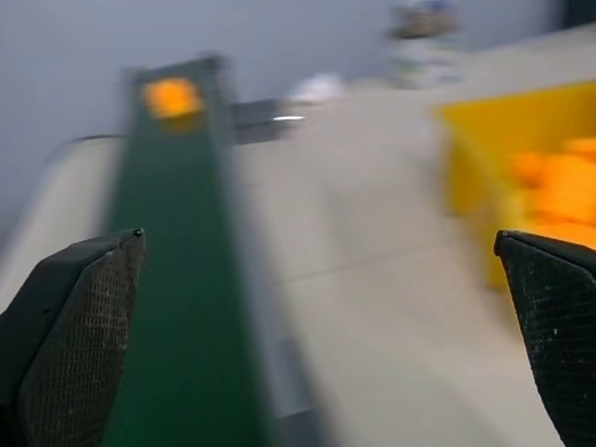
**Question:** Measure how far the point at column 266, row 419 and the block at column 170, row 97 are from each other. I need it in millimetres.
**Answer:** 412 mm or so.

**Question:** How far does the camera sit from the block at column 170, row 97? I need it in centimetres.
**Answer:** 51.9 cm.

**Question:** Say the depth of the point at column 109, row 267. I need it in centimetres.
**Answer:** About 8.4 cm from the camera.

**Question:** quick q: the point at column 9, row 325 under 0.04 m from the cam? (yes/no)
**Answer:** no

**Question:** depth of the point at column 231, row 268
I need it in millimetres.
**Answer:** 249 mm or so.

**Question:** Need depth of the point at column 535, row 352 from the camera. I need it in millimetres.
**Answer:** Looks like 94 mm.

